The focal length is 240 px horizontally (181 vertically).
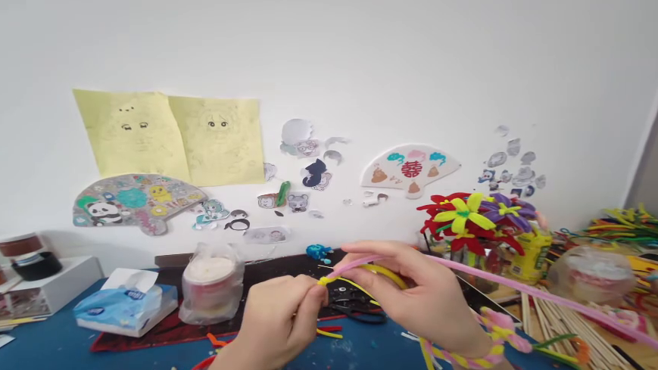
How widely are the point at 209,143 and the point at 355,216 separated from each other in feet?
1.665

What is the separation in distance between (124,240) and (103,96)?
0.498 m

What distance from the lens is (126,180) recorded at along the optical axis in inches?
22.61

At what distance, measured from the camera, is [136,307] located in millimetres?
389

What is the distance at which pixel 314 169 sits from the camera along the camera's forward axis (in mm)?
691

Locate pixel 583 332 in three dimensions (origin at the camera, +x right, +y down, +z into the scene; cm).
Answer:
(47.2, 36.6, 48.5)

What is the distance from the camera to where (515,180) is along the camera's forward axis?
3.018 ft

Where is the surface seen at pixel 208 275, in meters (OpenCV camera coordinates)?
(-0.211, 0.211, 0.393)

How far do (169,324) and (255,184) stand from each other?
17.42 inches

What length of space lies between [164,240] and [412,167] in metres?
0.793

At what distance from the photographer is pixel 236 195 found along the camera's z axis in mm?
658

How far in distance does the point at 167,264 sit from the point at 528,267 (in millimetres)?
965

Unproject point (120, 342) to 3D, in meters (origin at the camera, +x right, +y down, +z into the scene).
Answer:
(-0.362, 0.363, 0.367)

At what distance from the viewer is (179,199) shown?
2.014 feet

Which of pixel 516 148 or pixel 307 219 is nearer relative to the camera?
pixel 307 219

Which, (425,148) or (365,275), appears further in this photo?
(425,148)

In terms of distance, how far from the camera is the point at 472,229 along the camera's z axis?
540 mm

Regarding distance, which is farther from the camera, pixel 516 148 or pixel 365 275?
pixel 516 148

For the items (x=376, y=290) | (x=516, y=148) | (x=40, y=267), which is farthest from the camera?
(x=516, y=148)

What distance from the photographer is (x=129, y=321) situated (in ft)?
1.224

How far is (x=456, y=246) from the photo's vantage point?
1.872 ft

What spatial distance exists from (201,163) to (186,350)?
51.7cm

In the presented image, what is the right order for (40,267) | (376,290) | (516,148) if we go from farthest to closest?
(516,148) > (40,267) > (376,290)
